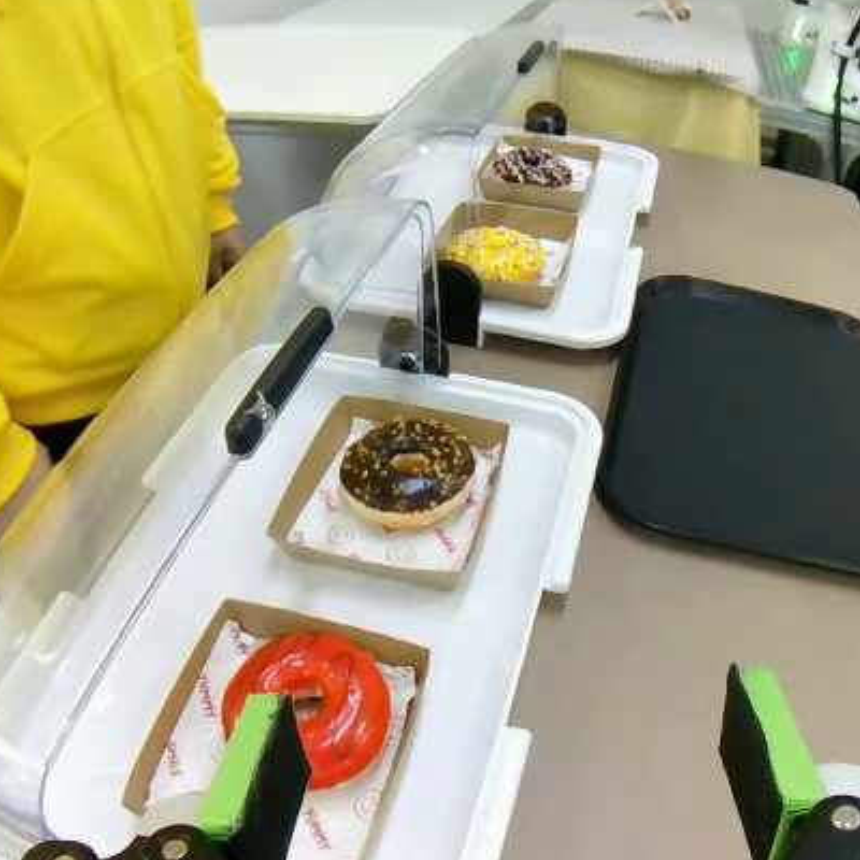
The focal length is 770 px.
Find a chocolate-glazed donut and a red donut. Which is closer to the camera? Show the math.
Chocolate-glazed donut: pixel (411, 469), depth ~ 53.3 cm
Red donut: pixel (319, 667), depth ~ 40.4 cm
Compare the depths: 40.4 < 53.3
Closer to the camera: red donut
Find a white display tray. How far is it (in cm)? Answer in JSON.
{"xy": [592, 312], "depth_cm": 70.4}
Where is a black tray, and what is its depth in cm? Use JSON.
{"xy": [755, 431], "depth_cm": 61.0}
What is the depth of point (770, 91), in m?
1.68
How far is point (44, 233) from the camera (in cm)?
50.2
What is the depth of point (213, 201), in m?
0.72
